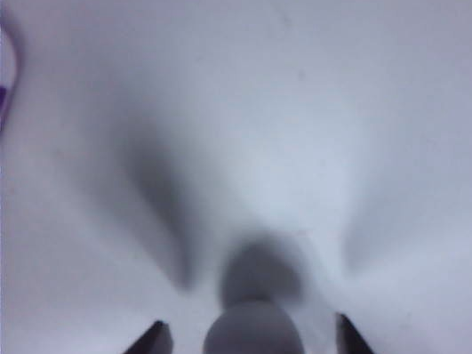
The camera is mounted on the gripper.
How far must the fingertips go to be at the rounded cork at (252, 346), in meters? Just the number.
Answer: 0.004
